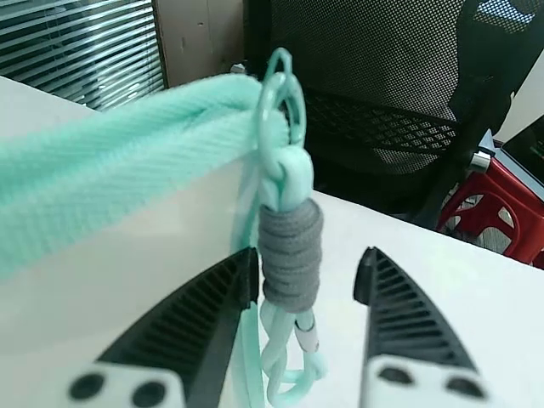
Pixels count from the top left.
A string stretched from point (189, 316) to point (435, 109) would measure 64.1 centimetres.
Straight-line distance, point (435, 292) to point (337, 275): 8.6 centimetres.
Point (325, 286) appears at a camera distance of 31.2 centimetres.
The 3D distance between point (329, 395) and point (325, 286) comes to 8.5 centimetres.
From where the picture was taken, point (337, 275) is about 32.2 centimetres away.
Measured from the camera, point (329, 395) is 24.8 centimetres away.
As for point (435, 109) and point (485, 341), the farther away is point (435, 109).
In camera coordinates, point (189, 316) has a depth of 9.8 centimetres.
